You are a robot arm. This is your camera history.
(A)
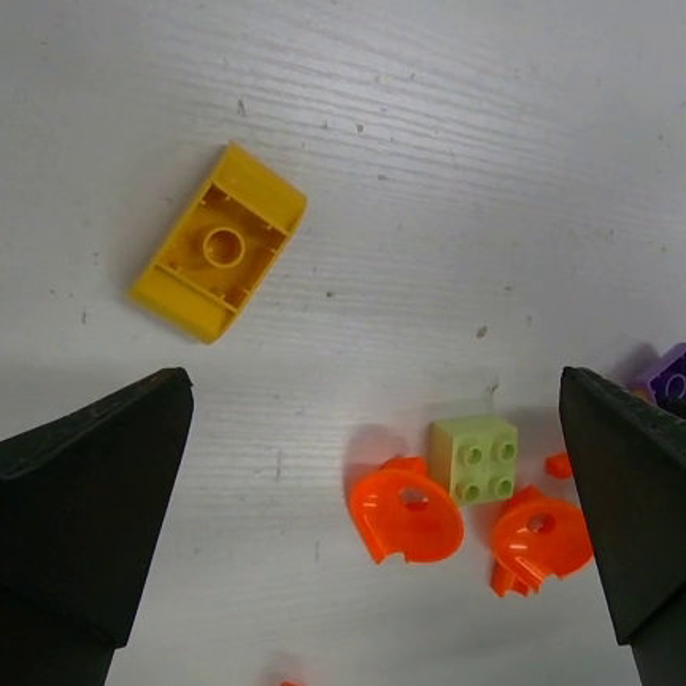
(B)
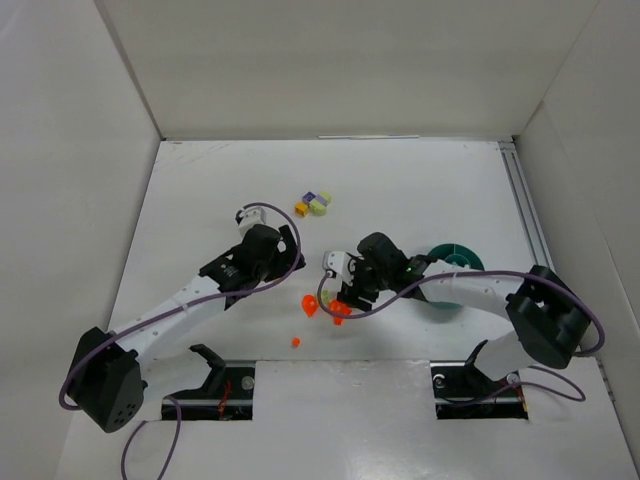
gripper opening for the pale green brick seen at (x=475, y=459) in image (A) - 1.4 inches
